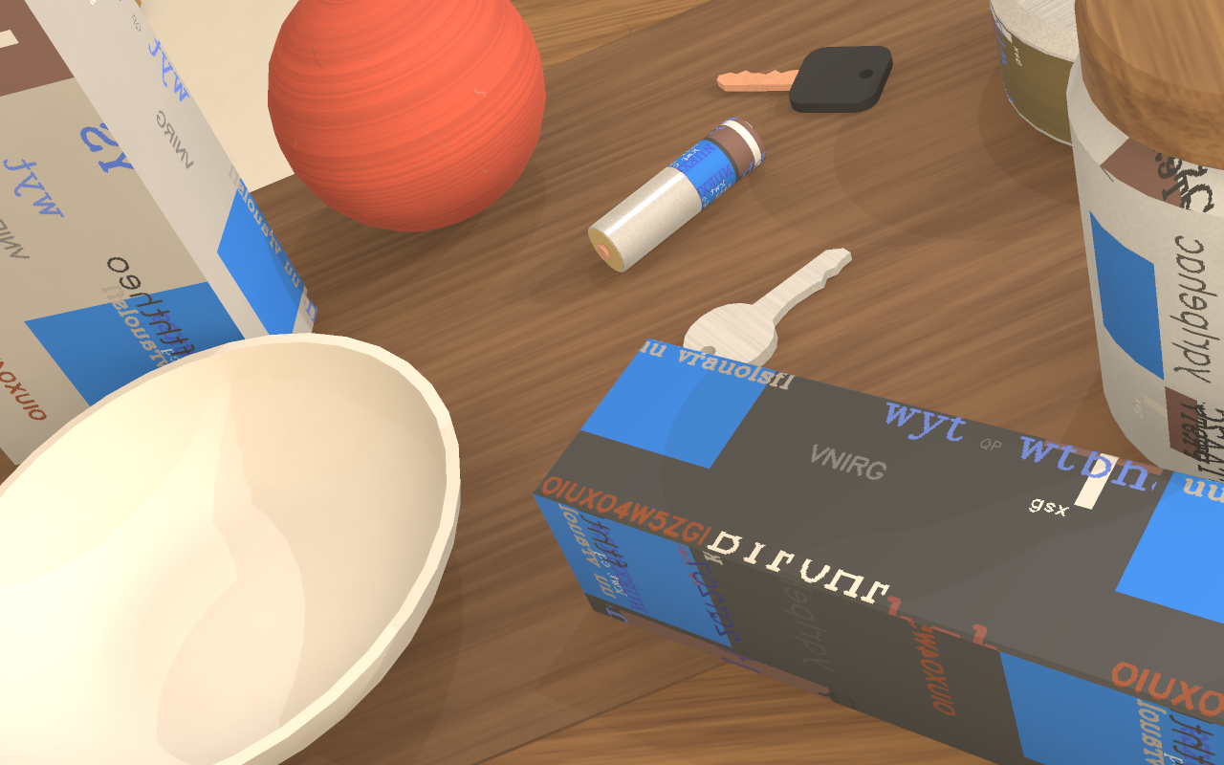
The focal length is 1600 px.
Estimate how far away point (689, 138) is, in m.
0.438
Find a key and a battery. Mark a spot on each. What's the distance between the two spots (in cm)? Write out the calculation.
Key: pixel (760, 318), depth ≈ 37.5 cm
Battery: pixel (677, 193), depth ≈ 40.4 cm
Gap across the image ≈ 3.8 cm
Depth gap = 40.4 - 37.5 = 2.9 cm
Total distance = sqrt(gap across the image^2 + depth gap^2) = sqrt(3.8^2 + 2.9^2) = 4.8 cm
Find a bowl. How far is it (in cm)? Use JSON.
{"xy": [222, 555], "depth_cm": 37.5}
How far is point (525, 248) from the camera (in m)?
0.427
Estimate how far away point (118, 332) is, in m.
0.390
